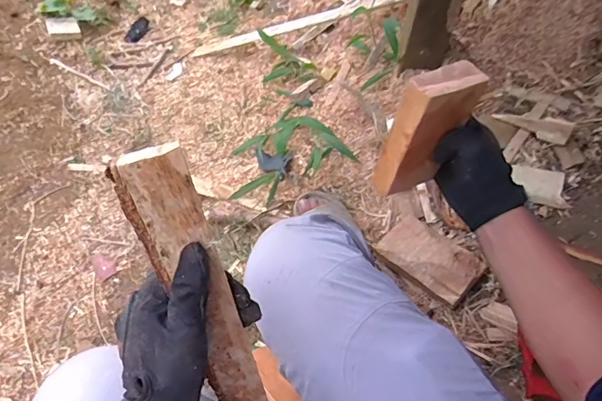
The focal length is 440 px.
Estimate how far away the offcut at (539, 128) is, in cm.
96.7
